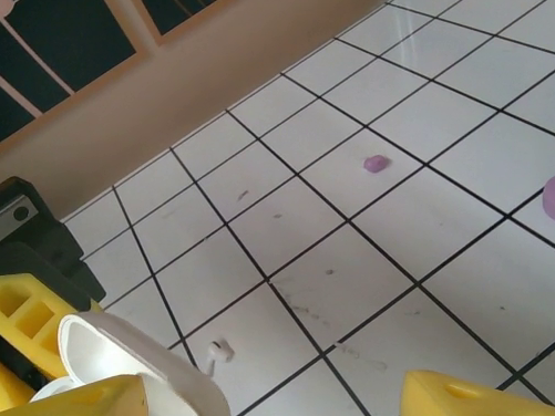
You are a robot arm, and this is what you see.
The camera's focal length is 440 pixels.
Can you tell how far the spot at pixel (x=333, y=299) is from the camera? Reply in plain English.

From where the picture was taken, the spot at pixel (x=333, y=299) is about 0.388 m away.

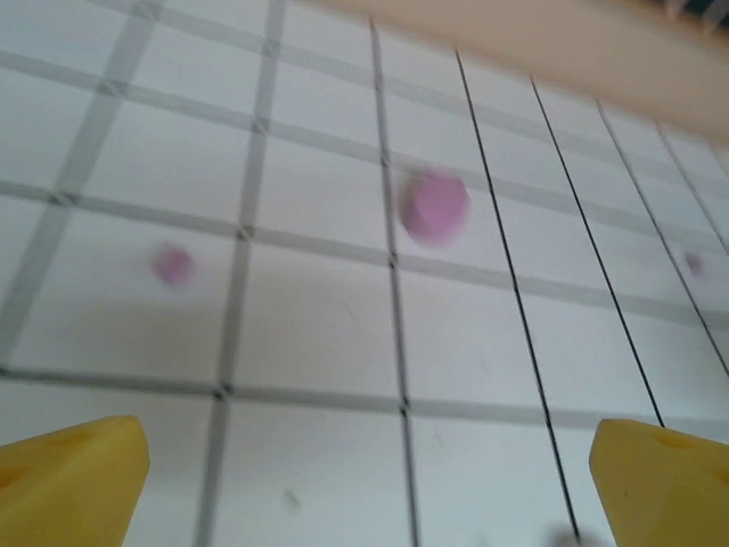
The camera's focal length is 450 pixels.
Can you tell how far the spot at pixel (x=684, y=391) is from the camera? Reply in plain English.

From where the picture was taken, the spot at pixel (x=684, y=391) is about 0.342 m away.

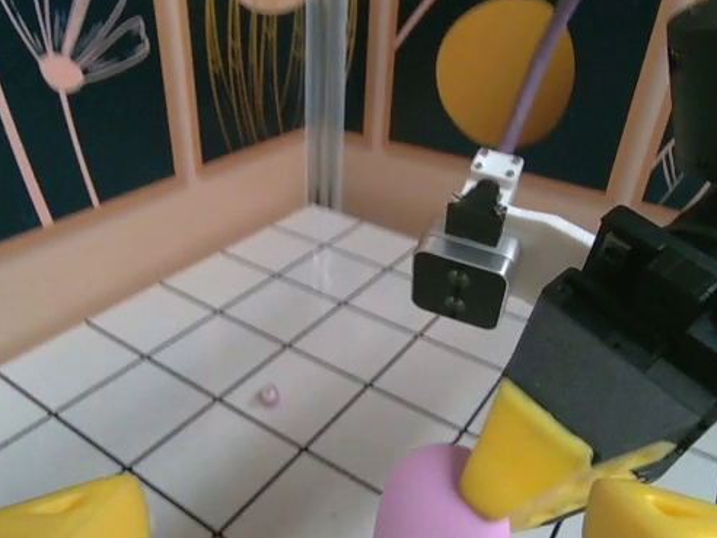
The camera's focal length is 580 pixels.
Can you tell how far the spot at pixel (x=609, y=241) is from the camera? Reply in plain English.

From where the picture was taken, the spot at pixel (x=609, y=241) is about 0.194 m away.

